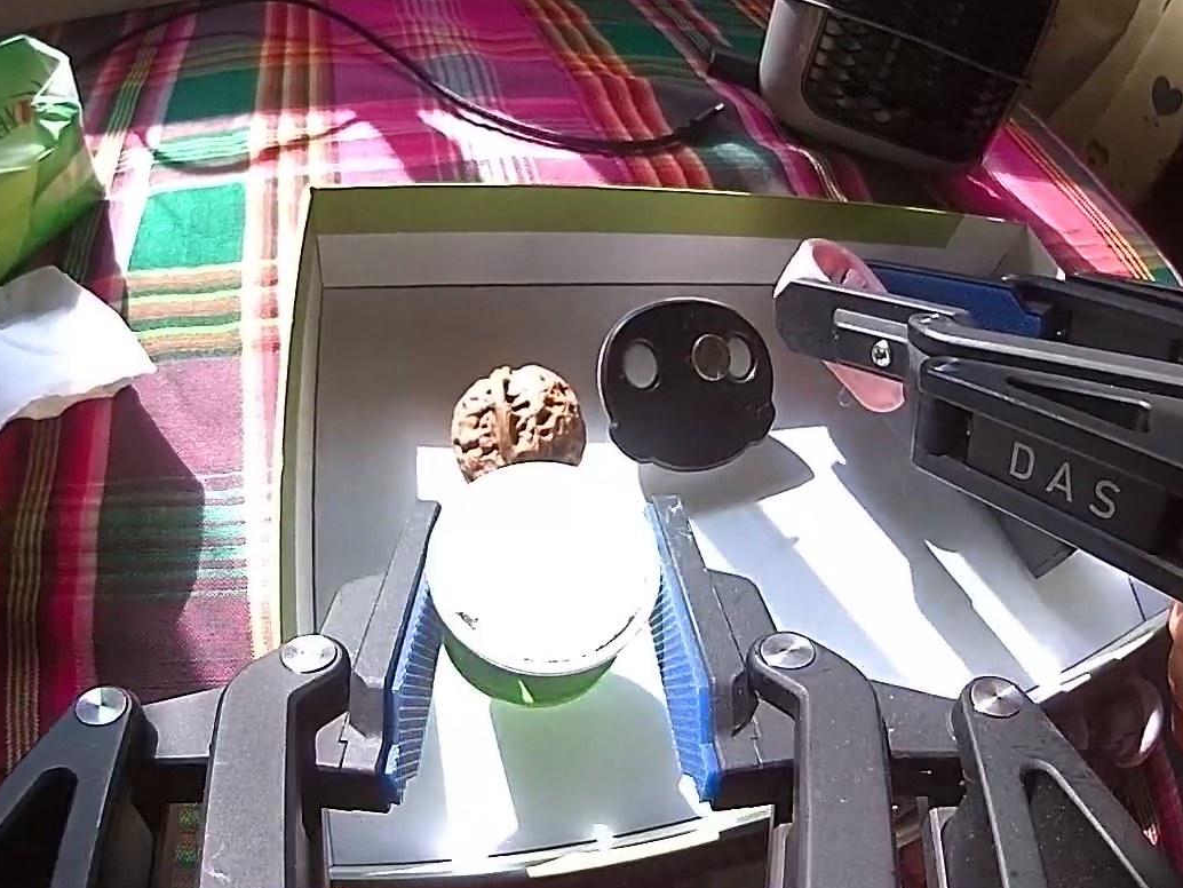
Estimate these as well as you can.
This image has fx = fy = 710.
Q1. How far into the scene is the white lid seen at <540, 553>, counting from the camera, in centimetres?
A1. Around 9.9 cm.

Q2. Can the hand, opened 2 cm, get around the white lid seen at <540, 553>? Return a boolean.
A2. False

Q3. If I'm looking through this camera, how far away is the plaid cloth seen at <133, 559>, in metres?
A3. Around 0.131 m.

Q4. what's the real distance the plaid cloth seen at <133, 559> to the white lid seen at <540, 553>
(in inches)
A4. Around 3.8 in.

